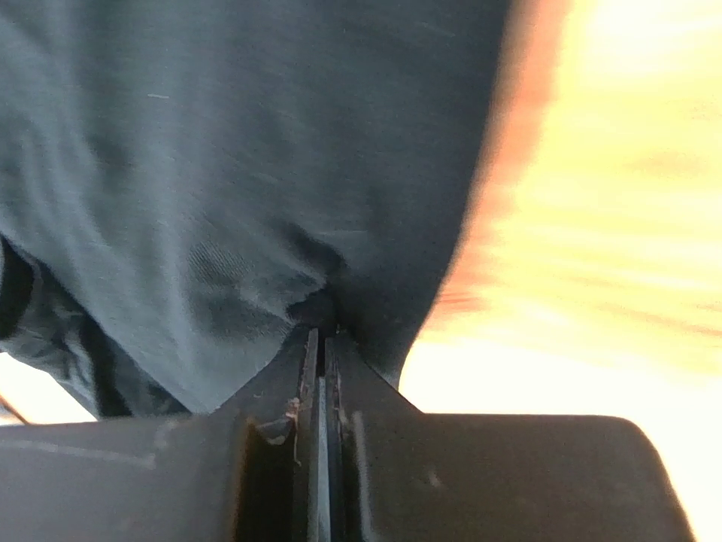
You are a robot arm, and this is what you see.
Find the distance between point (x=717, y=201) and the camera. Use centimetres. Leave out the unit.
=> 8.5
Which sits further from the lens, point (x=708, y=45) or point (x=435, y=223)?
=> point (x=435, y=223)
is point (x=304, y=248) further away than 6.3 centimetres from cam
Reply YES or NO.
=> YES
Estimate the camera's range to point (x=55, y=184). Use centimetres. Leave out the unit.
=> 16.0
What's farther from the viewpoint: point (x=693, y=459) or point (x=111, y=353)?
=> point (x=111, y=353)
